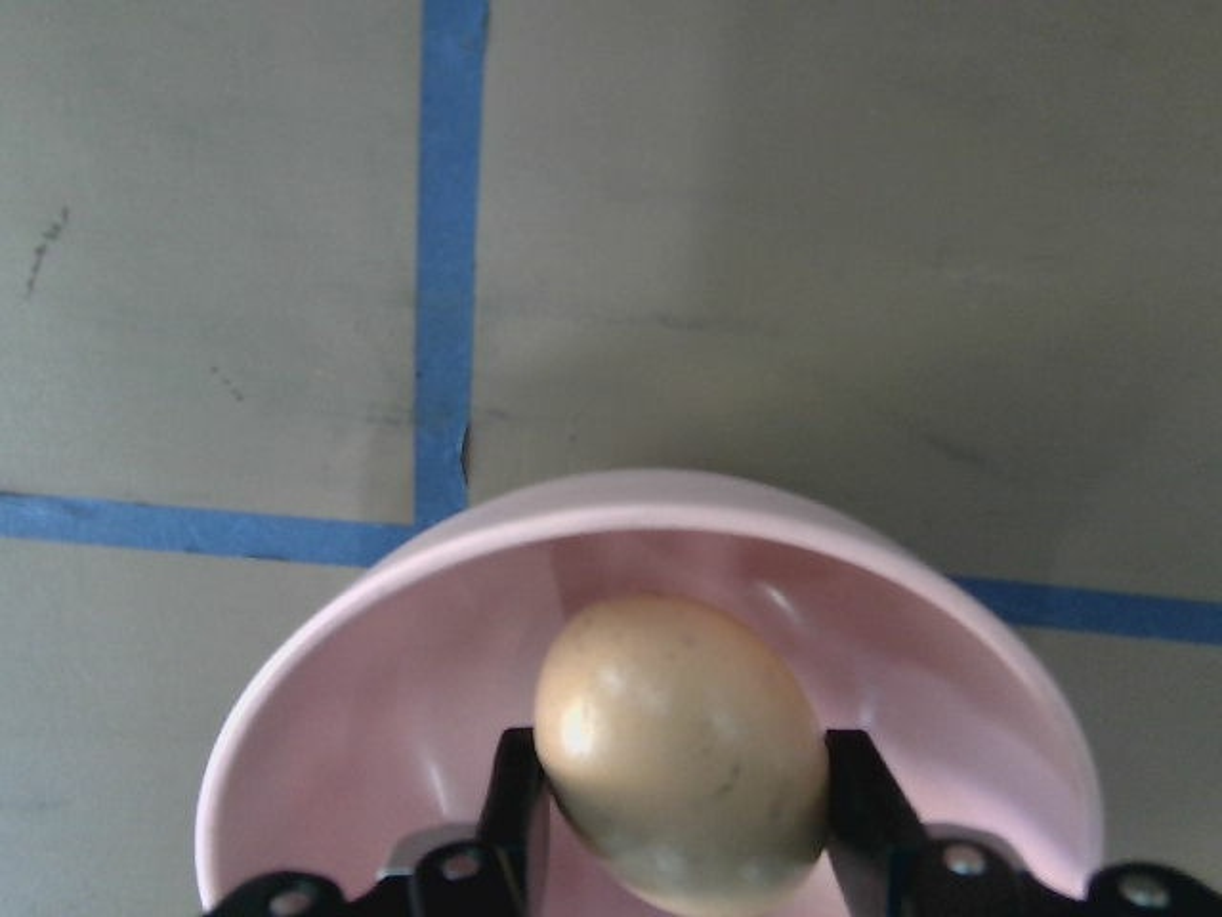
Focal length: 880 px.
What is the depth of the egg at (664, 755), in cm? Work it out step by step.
True size ≈ 4.5 cm
Endpoints: (539, 755), (825, 755)
Size in pixels = 825 − 539 = 286 px
Distance from the camera = focal length × true size ÷ size in pixels = 880 × 4.5 ÷ 286 = 13.8 cm
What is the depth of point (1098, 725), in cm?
18.9
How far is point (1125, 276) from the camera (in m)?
0.15
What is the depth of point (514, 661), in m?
0.17
